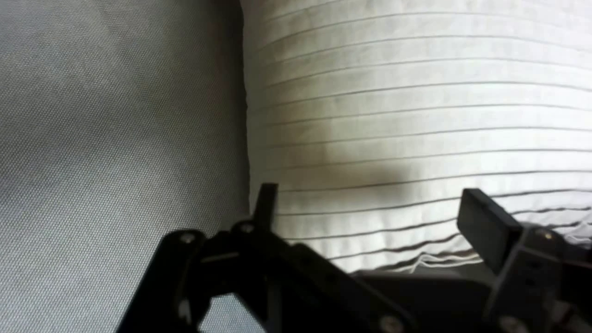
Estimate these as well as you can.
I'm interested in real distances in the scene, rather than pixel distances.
How far is pixel (57, 53) away from pixel (321, 278)? 24.5 cm
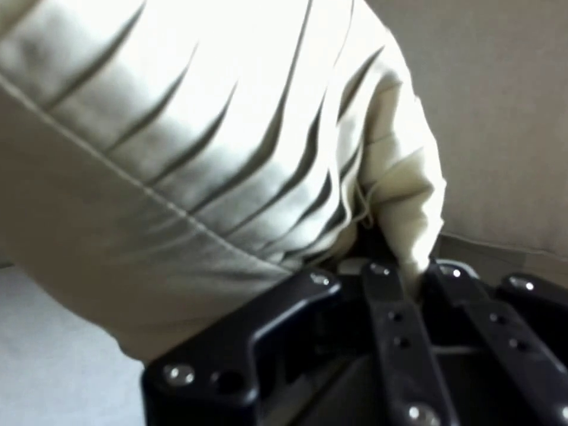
How far is pixel (376, 305) away from pixel (464, 109)? 38.5 cm
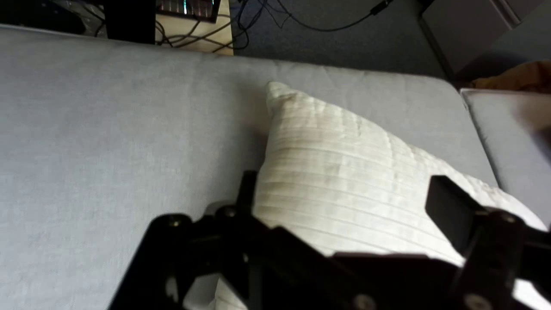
How far is pixel (494, 20) away from pixel (17, 43)? 169.1 cm
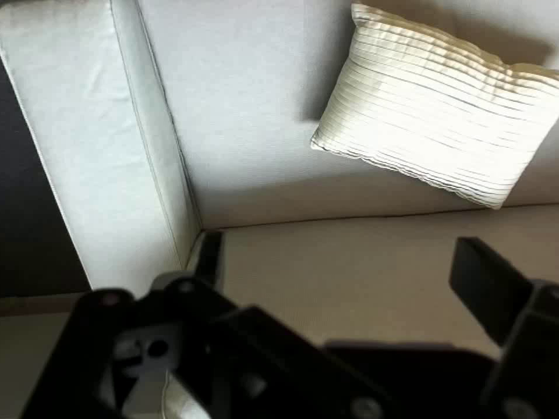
How far is pixel (240, 263) away from pixel (503, 340)? 77.0 cm
